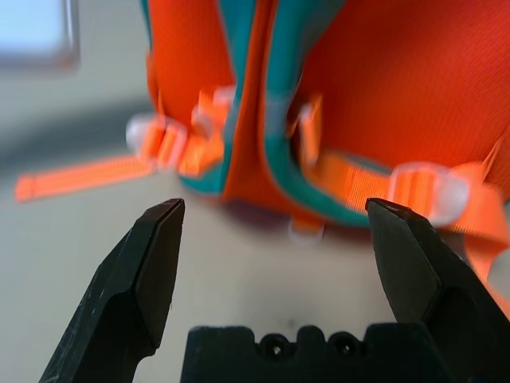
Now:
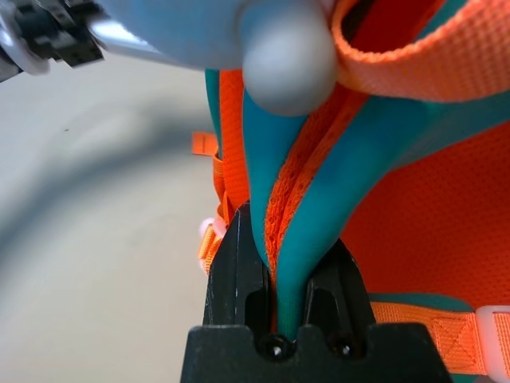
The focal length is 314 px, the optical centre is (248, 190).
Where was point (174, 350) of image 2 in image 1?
out of view
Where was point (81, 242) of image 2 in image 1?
out of view
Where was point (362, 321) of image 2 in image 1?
on the gripper
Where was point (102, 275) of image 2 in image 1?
out of view
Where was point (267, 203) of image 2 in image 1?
moved
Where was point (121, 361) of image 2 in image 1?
out of view
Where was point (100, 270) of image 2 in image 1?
out of view
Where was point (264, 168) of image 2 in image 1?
moved
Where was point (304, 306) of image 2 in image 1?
moved
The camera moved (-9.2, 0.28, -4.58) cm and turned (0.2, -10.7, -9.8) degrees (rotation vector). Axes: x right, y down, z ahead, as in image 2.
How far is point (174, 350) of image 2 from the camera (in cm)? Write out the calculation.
In image 1: out of view, so can't triangulate
Depth by eye ≈ 22.6 cm
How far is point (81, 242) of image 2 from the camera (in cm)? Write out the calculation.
In image 1: out of view, so can't triangulate
Depth by eye ≈ 30.7 cm
